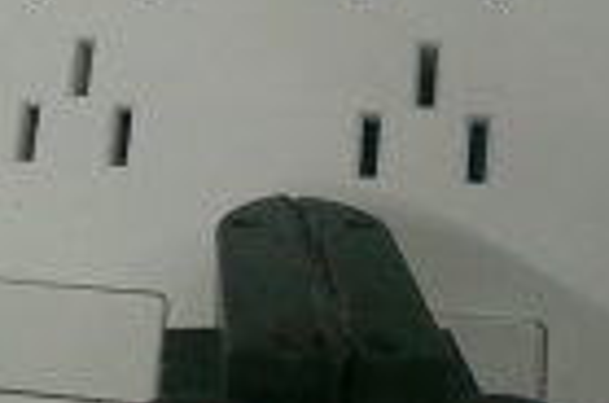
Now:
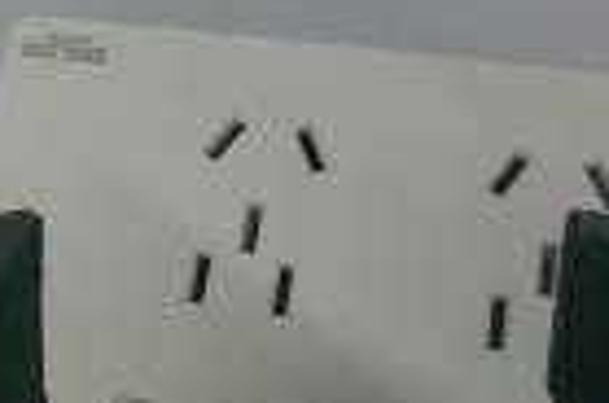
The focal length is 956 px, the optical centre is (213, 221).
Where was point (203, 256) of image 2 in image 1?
[31, 105]
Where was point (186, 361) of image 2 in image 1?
[16, 228]
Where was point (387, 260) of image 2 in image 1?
[237, 86]
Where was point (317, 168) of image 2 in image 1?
out of view
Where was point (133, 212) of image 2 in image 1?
out of view
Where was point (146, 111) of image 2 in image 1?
out of view
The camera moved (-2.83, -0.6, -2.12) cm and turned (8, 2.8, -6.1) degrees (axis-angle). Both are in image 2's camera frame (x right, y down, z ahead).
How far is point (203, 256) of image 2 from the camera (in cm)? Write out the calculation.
In image 1: (31, 105)
Lens distortion: small
Without the rotation = (31, 105) rotated by (-8, -2.8, 6.1) degrees = (-10, 217)
Parallax in x = -10 - 203 = -213 px
Pixels from centre = -10 - 213 = -223 px
Depth = (focal length * move right - pixels from centre * move ahead) / parallax = (956 * (-2.83) - (-223) * (-2.12)) / (-213) = (-2705.48 - 472.76) / (-213) = -3178.24 / (-213) = 14.9 cm
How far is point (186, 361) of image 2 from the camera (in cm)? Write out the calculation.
In image 1: (16, 228)
Lens distortion: small
Without the rotation = (16, 228) rotated by (-8, -2.8, 6.1) degrees = (-42, 339)
Parallax in x = -42 - 186 = -228 px
Pixels from centre = -42 - 213 = -255 px
Depth = (focal length * move right - pixels from centre * move ahead) / parallax = (956 * (-2.83) - (-255) * (-2.12)) / (-228) = (-2705.48 - 540.6) / (-228) = -3246.08 / (-228) = 14.2 cm
